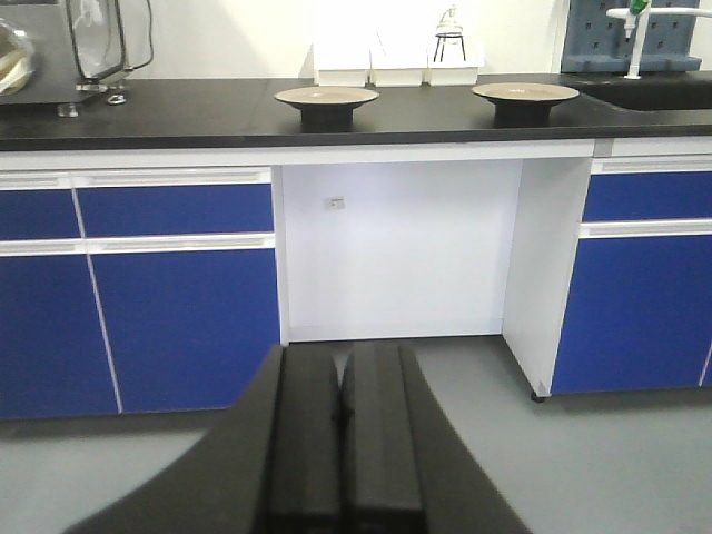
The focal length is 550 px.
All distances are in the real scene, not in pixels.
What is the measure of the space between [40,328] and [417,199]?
0.991 meters

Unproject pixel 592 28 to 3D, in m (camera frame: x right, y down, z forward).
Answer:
(0.774, -0.667, 1.715)

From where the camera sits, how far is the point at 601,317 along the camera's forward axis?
131.9 centimetres

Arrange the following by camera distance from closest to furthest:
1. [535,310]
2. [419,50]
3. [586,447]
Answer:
[586,447] < [535,310] < [419,50]

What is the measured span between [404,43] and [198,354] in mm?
1126

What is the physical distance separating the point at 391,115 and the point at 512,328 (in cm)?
79.3

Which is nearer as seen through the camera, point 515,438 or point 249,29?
point 515,438

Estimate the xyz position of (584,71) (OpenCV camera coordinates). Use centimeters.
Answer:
(73.9, -52.5, 169.0)

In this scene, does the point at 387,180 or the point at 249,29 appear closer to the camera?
the point at 387,180

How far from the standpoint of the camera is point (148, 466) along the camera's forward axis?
51.04 inches

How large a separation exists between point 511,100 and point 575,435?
84.3cm

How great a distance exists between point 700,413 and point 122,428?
1.482 m

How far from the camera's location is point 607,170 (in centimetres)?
116.1

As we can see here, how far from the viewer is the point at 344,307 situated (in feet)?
5.529

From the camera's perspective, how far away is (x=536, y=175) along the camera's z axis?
55.84 inches

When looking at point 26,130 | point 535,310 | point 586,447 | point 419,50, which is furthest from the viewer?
point 419,50

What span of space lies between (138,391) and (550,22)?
1597mm

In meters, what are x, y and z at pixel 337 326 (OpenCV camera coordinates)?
(-0.014, 0.258, 1.714)

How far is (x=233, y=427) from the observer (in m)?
0.084

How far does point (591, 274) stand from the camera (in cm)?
126.7

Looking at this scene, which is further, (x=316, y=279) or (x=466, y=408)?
(x=316, y=279)

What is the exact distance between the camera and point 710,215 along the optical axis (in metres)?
1.220

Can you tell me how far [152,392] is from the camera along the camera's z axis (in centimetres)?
133.6
